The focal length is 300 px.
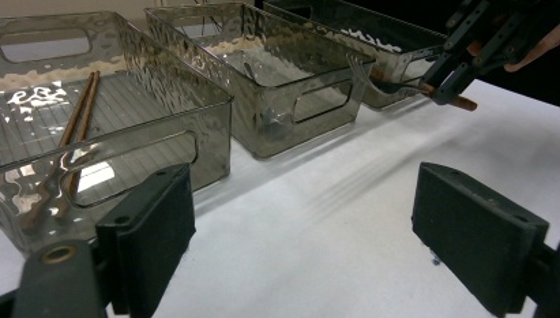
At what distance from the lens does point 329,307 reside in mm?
181

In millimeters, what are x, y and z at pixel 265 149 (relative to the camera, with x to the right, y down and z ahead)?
(-14, -9, 277)

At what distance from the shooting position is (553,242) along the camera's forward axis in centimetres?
24.1

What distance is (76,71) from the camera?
36.5 cm

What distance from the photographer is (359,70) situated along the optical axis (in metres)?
0.301

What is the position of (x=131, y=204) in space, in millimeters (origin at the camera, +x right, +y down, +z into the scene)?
(-36, 11, 71)

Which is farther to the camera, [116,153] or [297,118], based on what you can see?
[297,118]

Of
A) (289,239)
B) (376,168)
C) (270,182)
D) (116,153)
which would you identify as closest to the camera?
(116,153)

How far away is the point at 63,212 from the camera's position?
6.86 inches

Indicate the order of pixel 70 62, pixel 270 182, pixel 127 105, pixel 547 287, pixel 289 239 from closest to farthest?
pixel 547 287 → pixel 289 239 → pixel 270 182 → pixel 127 105 → pixel 70 62

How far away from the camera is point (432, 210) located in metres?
0.087

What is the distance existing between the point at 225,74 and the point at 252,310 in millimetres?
196

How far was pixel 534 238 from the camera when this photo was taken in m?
0.062

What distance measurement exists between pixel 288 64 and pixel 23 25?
30.5 centimetres

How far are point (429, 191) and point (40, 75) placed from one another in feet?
1.404

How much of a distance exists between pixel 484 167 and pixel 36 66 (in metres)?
0.514

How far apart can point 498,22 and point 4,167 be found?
0.382m

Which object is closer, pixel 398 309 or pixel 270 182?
pixel 398 309

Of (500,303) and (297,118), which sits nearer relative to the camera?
(500,303)

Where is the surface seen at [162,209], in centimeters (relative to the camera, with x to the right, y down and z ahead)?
(-3.0, 1.3, 7.5)

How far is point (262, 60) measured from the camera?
469 mm

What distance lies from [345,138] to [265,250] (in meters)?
0.172

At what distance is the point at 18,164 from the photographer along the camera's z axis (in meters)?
0.144
